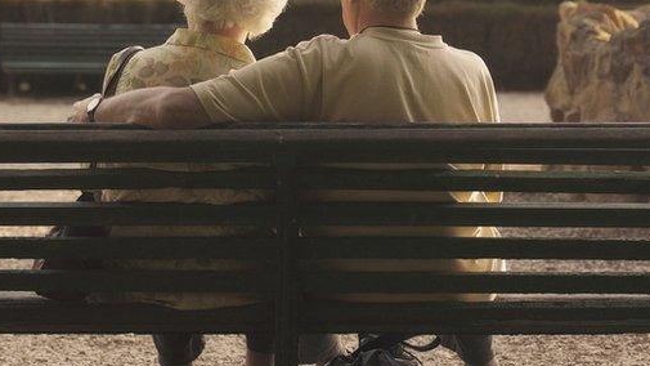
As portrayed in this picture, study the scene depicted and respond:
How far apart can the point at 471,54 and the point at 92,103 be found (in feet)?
3.12

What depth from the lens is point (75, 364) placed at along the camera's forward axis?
5.11 metres

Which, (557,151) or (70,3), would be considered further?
(70,3)

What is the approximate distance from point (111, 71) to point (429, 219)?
961 millimetres

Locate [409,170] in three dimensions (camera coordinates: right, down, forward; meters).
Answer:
(0.19, -0.03, 3.43)

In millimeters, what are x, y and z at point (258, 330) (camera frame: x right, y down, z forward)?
(-159, 350, 3634)

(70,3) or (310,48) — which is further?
(70,3)

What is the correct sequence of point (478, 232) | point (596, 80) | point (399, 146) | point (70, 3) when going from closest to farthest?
point (399, 146), point (478, 232), point (596, 80), point (70, 3)

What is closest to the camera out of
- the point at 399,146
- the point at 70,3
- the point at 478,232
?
the point at 399,146

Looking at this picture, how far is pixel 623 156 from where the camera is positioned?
351cm

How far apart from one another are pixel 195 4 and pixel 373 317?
2.97 feet

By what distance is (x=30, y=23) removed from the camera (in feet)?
58.5

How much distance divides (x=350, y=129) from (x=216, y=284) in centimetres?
50

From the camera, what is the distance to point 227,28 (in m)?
3.84

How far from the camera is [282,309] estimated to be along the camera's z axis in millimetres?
3530

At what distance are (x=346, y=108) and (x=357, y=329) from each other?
0.52 m

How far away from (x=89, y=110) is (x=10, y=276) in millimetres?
459

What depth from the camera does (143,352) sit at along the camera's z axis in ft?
17.5

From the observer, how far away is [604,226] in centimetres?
350

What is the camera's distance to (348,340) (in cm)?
572

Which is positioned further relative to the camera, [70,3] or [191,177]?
[70,3]

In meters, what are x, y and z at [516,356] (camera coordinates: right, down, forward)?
(0.66, 0.60, 5.29)

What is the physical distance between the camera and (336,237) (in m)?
3.49
